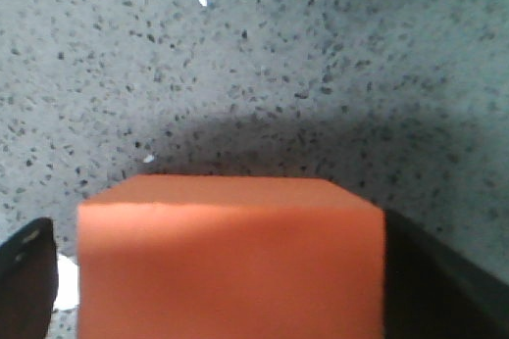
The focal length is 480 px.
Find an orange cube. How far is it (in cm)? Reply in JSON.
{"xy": [208, 269], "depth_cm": 9.3}
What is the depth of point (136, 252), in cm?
9.3
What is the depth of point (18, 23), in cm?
15.9
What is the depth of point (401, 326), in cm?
10.0
